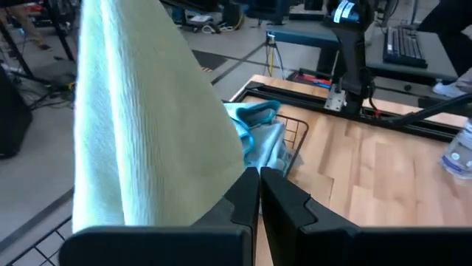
[request] Distance the end effector must still advance to draw even with the cloth at (259, 129)? Answer in centimetres. No need to be exact. Answer in JSON.
[reply] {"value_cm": 41}
